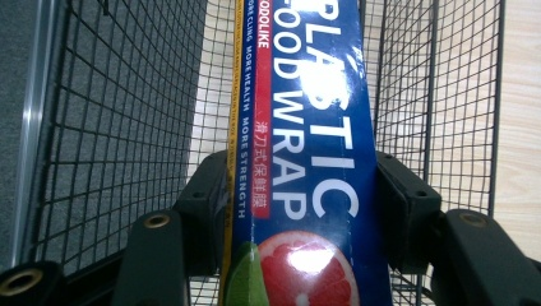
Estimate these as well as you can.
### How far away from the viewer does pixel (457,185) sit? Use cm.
Roughly 33.3 cm

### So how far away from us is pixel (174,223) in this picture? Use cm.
Roughly 6.7 cm

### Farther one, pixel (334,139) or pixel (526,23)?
Pixel (526,23)

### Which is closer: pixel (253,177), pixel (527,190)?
Pixel (253,177)

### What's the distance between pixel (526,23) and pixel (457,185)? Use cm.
Roughly 22.1 cm

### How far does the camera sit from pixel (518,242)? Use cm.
Roughly 33.4 cm

